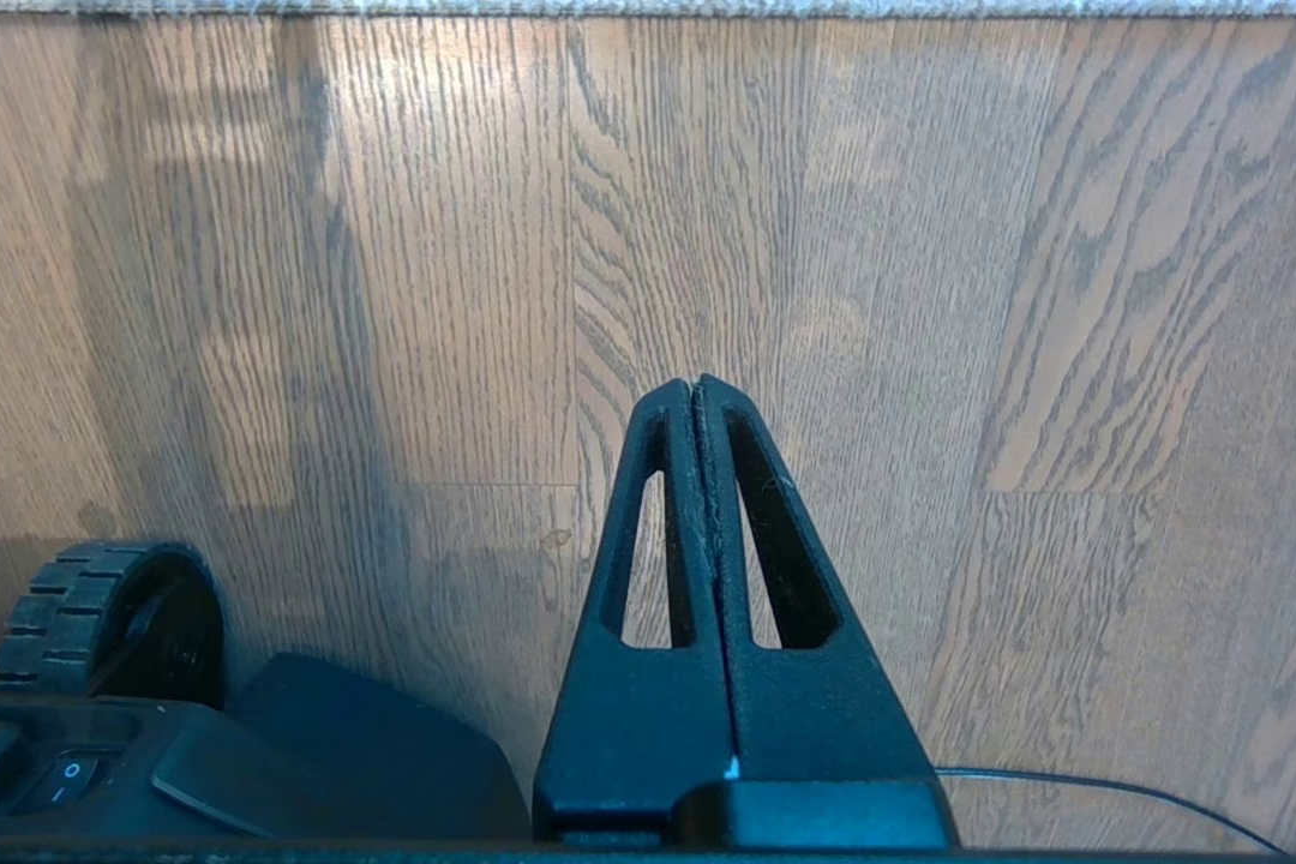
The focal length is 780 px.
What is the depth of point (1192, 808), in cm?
58.8
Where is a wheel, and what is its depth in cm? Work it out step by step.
Position in the image: (124, 592)
Opposite edges: (11, 613), (221, 623)
Size in the image = √((221 - 11)² + (623 - 613)²) = 210 px
Real size ≈ 12.7 cm
Depth = focal length × real size / size in the image = 780 × 12.7 / 210 = 47.2 cm
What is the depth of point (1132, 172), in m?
0.408
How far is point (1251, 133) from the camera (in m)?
0.400
